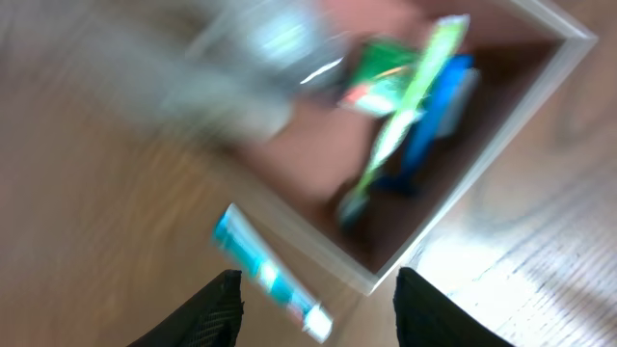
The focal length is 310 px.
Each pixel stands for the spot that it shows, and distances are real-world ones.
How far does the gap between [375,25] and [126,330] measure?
0.40m

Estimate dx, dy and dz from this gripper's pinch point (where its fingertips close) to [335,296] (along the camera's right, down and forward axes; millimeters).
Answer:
(25, 83, 202)

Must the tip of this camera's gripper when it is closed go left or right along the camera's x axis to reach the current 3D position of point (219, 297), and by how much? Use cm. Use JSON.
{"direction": "left", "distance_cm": 2.1}

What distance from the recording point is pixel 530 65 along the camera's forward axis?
222mm

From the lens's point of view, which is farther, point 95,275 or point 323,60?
point 95,275

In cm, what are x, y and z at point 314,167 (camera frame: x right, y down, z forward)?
(0.4, -0.7, 29.3)

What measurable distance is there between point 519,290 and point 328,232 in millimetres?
176

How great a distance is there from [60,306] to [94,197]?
0.439 ft

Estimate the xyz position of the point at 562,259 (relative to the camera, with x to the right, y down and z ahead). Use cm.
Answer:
(21.7, 7.4, 26.7)

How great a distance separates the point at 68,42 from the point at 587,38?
0.48 meters

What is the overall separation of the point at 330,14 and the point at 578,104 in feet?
0.74

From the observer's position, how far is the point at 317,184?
29.4 centimetres

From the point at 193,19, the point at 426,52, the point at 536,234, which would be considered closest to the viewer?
the point at 426,52

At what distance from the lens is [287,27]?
281mm

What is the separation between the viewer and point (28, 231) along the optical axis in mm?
345

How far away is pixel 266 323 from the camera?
0.31 metres

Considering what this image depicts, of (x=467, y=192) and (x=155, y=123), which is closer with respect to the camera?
(x=467, y=192)

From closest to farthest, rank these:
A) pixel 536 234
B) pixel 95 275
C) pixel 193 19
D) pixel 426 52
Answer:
1. pixel 426 52
2. pixel 536 234
3. pixel 193 19
4. pixel 95 275

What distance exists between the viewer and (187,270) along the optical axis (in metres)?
0.32

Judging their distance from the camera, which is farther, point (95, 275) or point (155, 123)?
point (95, 275)

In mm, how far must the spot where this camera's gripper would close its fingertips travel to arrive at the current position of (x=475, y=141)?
191

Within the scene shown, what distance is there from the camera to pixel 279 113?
29.3cm

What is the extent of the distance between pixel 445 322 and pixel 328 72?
10.05 inches

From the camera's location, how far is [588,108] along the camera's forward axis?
25.7cm

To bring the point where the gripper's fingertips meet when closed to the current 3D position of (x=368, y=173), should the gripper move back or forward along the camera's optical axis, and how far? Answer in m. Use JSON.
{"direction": "forward", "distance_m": 0.183}

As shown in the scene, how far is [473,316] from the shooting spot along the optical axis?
281mm

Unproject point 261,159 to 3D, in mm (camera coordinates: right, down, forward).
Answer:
(-47, -14, 300)
